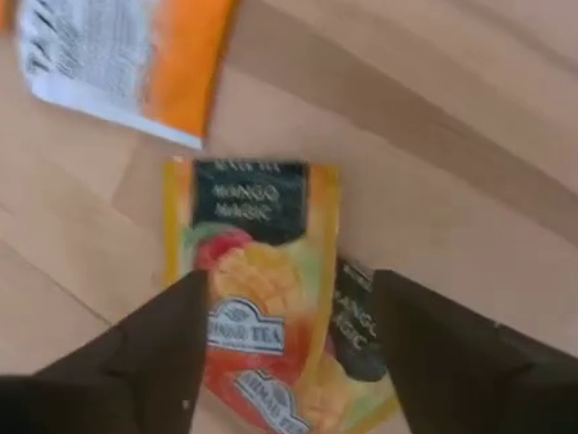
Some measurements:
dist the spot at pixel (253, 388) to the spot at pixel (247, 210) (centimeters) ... 7
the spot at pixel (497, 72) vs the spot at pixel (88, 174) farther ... spot at pixel (88, 174)
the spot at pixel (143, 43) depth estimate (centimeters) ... 14
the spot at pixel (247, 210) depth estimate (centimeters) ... 15
